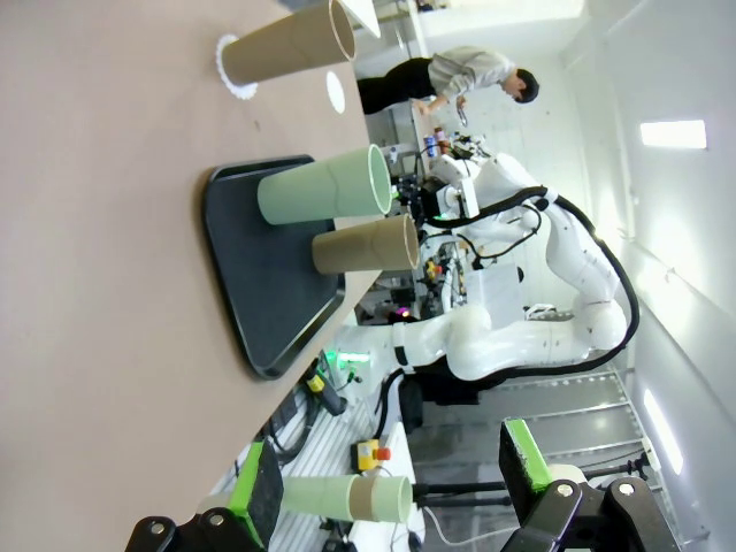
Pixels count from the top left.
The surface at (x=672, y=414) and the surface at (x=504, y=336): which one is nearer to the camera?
The surface at (x=504, y=336)
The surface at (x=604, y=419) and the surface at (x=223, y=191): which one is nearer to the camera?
The surface at (x=223, y=191)
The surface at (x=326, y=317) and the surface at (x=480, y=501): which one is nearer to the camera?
The surface at (x=326, y=317)
